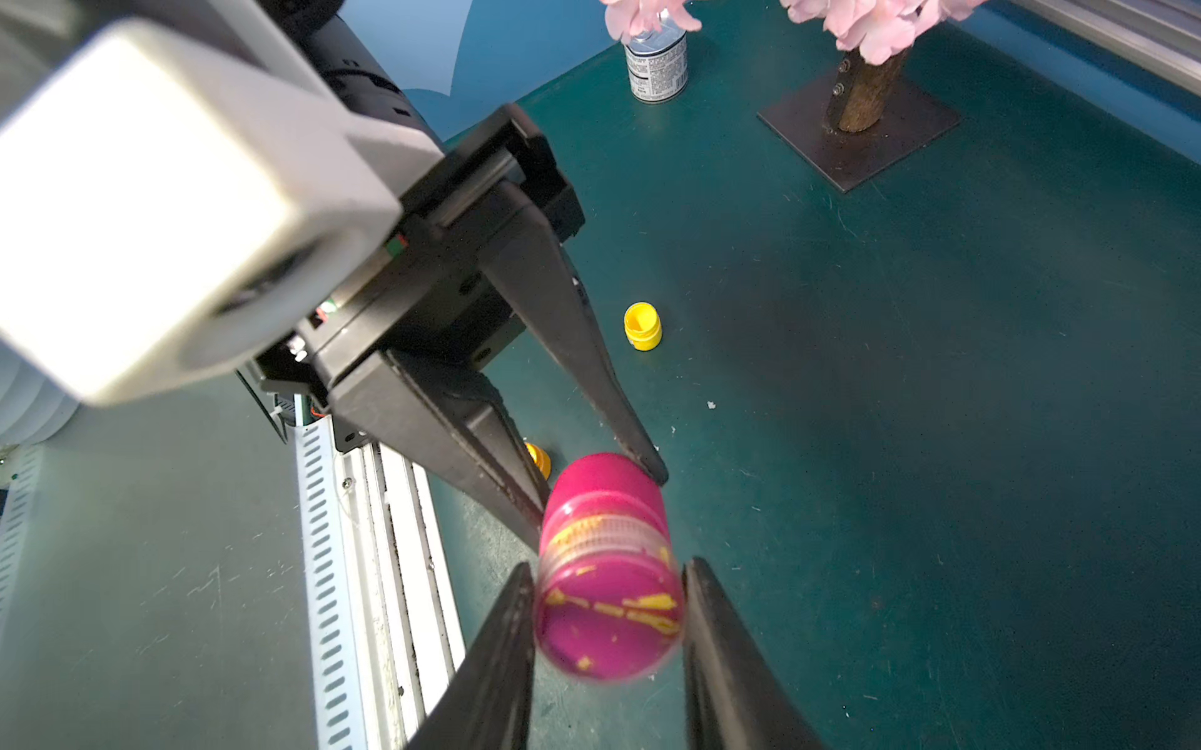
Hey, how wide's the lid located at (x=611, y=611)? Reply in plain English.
To fit around the lid located at (x=611, y=611), the fingers should spread 2.9 cm.
